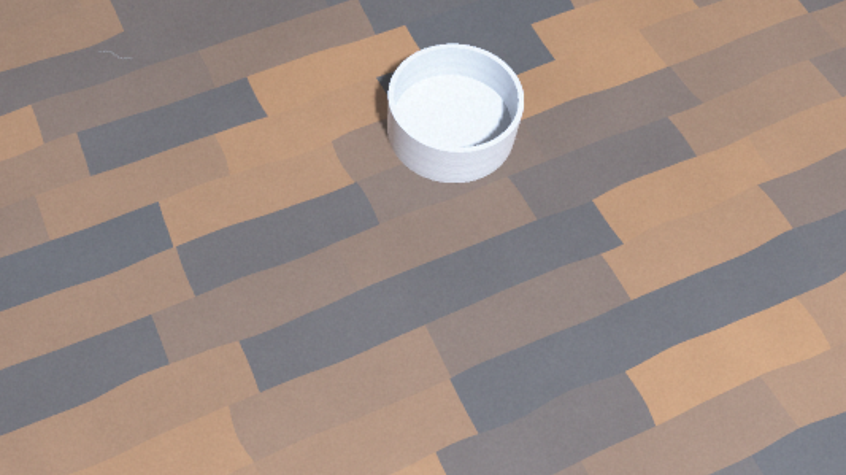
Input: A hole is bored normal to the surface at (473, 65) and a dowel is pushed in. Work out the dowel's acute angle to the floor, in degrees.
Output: Roughly 1°.
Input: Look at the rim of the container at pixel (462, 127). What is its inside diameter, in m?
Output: Roughly 0.037 meters.
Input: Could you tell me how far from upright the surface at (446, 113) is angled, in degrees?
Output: Roughly 90°.
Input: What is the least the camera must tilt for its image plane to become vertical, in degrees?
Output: Roughly 60°.
